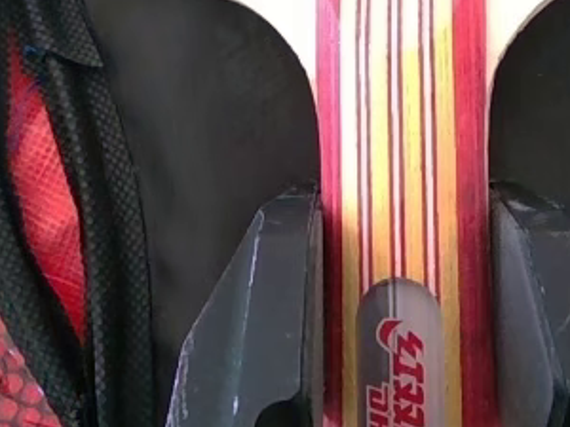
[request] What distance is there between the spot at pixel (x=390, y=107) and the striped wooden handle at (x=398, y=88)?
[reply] roughly 0.3 cm
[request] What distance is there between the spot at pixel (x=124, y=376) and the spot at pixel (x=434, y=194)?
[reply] roughly 6.2 cm
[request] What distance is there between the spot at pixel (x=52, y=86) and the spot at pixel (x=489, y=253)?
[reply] roughly 8.0 cm
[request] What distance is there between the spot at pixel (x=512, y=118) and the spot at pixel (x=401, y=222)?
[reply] roughly 2.5 cm
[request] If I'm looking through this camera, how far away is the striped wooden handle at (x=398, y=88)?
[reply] roughly 10.8 cm
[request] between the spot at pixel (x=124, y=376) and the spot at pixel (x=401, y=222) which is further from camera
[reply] the spot at pixel (x=124, y=376)
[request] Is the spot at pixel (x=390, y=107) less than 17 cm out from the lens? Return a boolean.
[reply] true
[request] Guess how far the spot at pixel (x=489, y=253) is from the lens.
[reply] roughly 10.8 cm
